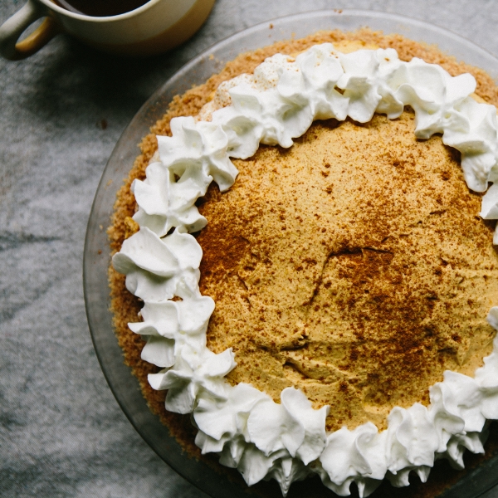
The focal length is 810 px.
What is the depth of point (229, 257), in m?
0.38
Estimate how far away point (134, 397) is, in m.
0.43
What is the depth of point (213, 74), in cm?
44.2
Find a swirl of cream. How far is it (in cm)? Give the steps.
Pixel: (159, 265)
Endpoints: (112, 261), (198, 266)
Size in pixels = √((198 − 112)² + (266 − 261)²) = 86 px
Physical size ≈ 4.1 cm
Distance = focal length × physical size / size in pixels = 810 × 4.1 / 86 = 38.6 cm
